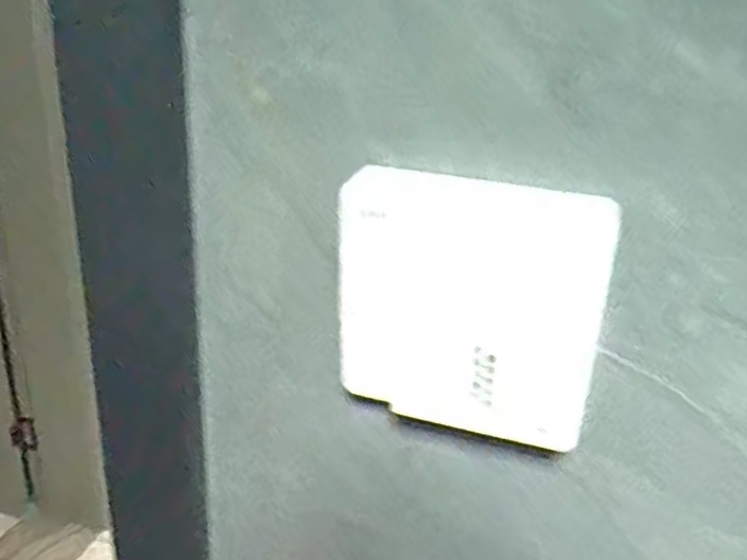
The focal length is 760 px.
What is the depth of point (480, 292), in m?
0.25
